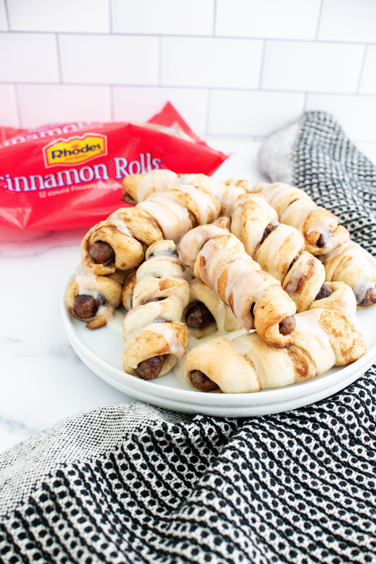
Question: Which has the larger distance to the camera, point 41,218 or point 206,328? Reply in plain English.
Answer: Measured from the camera, the farther of point 41,218 and point 206,328 is point 41,218.

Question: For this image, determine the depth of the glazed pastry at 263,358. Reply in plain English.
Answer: The glazed pastry at 263,358 is at a depth of 41.1 cm.

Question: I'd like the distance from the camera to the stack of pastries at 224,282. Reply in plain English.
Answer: Measured from the camera, the stack of pastries at 224,282 is 43.5 cm away.

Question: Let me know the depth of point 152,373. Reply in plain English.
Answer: The camera is separated from point 152,373 by 42.1 cm.

